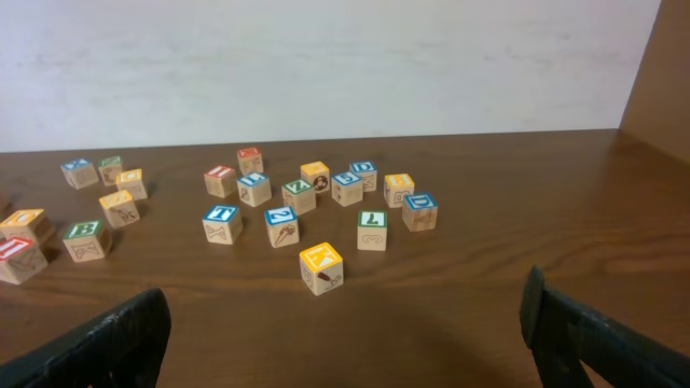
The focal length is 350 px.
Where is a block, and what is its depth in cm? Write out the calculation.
Location: (319, 258)
Edges: (312, 246), (331, 289)
Span in pixels = sqrt((331 - 312)^2 + (289 - 246)^2) = 47 px
Actual span: about 4.1 cm
Depth = focal length * actual span / span in pixels = 350 * 4.1 / 47 = 30.5 cm
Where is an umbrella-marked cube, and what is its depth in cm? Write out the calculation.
Location: (421, 208)
Edges: (419, 193), (419, 230)
Span in pixels = 230 - 193 = 37 px
Actual span: about 4.1 cm
Depth = focal length * actual span / span in pixels = 350 * 4.1 / 37 = 38.8 cm
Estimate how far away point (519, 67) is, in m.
0.586
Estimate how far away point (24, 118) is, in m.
0.565
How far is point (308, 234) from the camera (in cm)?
38.9
